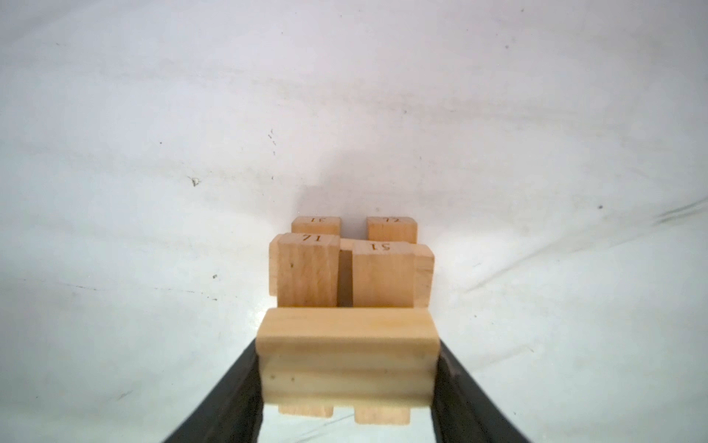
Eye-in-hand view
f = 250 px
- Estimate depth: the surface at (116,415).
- 167 mm
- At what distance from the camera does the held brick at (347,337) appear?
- 79 mm
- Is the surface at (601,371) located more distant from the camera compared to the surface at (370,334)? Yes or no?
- yes
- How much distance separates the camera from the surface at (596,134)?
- 125 mm
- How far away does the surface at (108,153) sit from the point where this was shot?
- 134 mm
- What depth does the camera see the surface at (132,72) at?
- 126 mm
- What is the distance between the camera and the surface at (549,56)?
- 119 mm
